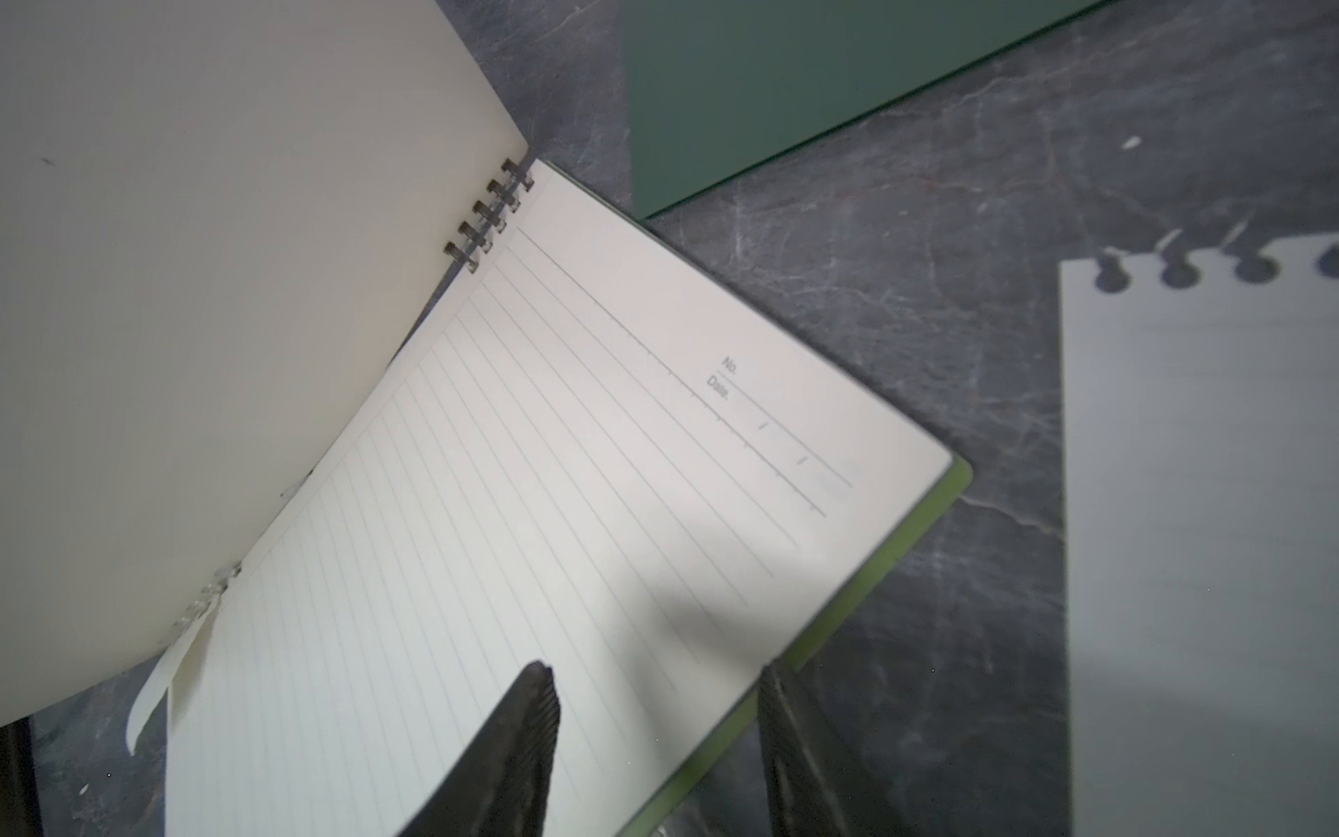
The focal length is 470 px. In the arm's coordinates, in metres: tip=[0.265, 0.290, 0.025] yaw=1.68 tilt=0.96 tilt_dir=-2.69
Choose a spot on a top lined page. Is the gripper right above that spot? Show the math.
Top lined page: pixel (607, 486)
Going straight down, the gripper lands at: (686, 680)
Error right in the picture ≈ -0.020 m
Error up in the picture ≈ 0.044 m
Picture right, in the arm's axes = (cos(yaw), sin(yaw)) = (cos(1.68), sin(1.68)) = (-0.109, 0.994)
Picture up, in the arm's axes = (-sin(yaw), cos(yaw)) = (-0.994, -0.109)
Move = error right * picture right + error up * picture up = -0.020 * (-0.109, 0.994) + 0.044 * (-0.994, -0.109) = (-0.042, -0.025) m
New position = tip + move = (0.265, 0.290) + (-0.042, -0.025) = (0.223, 0.265) m
Distance to move = sqrt((-0.042)^2 + (-0.025)^2) = 0.049 m
Lined up (within 0.02 m)? 0.049 >= 0.02, so no
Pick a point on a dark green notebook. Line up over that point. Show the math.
Dark green notebook: pixel (746, 74)
Going straight down, the gripper lands at: (686, 680)
Error right in the picture ≈ 0.030 m
Error up in the picture ≈ 0.170 m
Picture right, in the arm's axes = (cos(yaw), sin(yaw)) = (cos(1.68), sin(1.68)) = (-0.109, 0.994)
Picture up, in the arm's axes = (-sin(yaw), cos(yaw)) = (-0.994, -0.109)
Move = error right * picture right + error up * picture up = 0.030 * (-0.109, 0.994) + 0.170 * (-0.994, -0.109) = (-0.172, 0.011) m
New position = tip + move = (0.265, 0.290) + (-0.172, 0.011) = (0.093, 0.301) m
Distance to move = sqrt((-0.172)^2 + 0.011^2) = 0.172 m
Lined up to begin with (within 0.02 m)? 0.172 >= 0.02, so no
